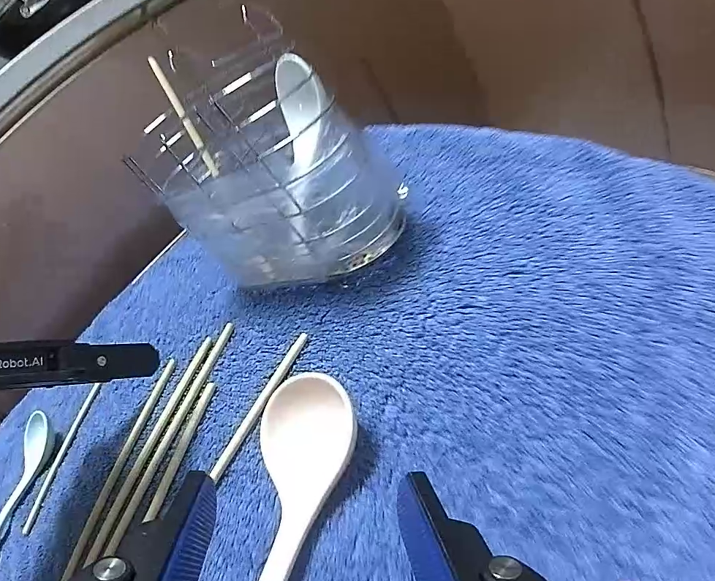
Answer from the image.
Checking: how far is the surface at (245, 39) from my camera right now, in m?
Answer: 0.620
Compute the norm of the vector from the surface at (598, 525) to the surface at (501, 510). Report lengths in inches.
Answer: 1.4
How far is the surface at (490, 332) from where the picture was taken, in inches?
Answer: 7.7
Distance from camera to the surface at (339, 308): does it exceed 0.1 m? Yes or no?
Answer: Yes
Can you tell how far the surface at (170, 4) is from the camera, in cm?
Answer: 53.0
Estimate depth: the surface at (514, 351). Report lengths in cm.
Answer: 18.2
